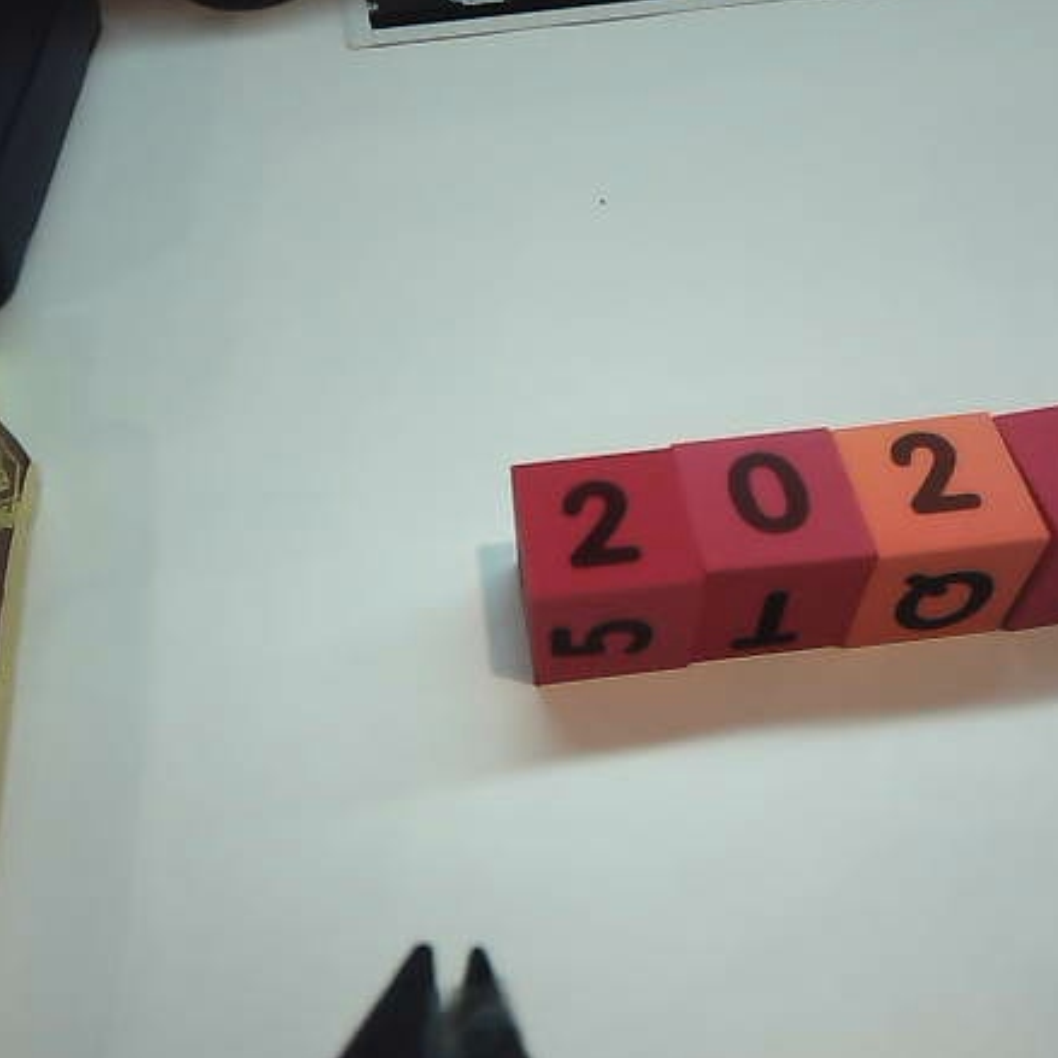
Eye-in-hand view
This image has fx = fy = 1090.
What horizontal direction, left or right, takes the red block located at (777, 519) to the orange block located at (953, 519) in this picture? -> right
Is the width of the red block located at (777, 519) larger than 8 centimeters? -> no
